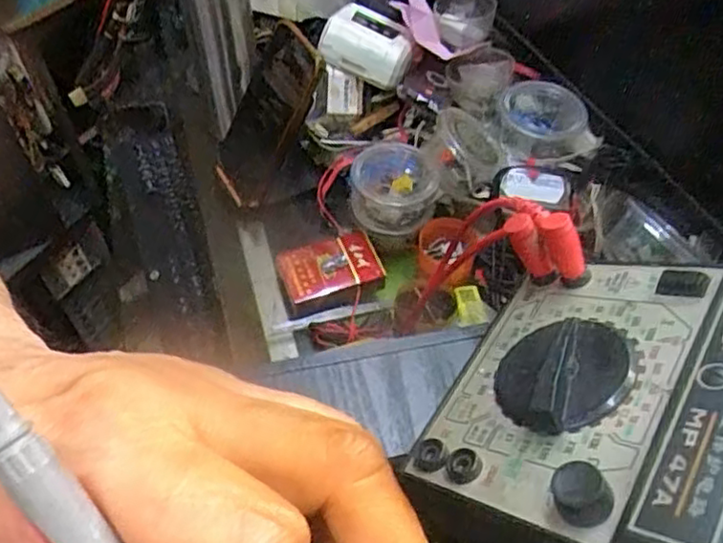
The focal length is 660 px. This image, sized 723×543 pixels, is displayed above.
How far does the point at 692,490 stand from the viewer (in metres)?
0.158

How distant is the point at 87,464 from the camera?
13.0cm

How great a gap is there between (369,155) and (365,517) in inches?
20.47

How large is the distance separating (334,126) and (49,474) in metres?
0.564

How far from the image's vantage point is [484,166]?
0.559m

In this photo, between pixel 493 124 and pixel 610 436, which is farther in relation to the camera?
pixel 493 124

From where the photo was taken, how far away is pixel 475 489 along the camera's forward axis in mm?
199

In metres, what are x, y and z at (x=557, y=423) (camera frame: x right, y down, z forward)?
(0.060, 0.046, 0.203)

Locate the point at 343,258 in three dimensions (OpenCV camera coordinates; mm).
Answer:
(-16, -12, 599)

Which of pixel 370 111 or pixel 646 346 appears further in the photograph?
pixel 370 111

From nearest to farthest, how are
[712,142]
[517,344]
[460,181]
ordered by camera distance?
1. [517,344]
2. [712,142]
3. [460,181]

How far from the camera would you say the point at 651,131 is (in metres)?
0.548

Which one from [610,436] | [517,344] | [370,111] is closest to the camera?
[610,436]

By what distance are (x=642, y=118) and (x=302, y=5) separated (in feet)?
1.146

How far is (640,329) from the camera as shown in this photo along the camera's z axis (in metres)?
0.217

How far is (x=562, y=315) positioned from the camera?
0.237m

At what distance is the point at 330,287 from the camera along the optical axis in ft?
1.958

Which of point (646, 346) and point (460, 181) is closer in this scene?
point (646, 346)

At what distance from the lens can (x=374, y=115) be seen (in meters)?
0.650

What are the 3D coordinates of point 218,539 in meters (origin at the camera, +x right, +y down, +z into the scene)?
(-0.026, 0.050, 0.123)

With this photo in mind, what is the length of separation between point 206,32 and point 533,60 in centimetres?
31.6

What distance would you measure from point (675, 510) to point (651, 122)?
458 mm

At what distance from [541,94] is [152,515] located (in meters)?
0.571
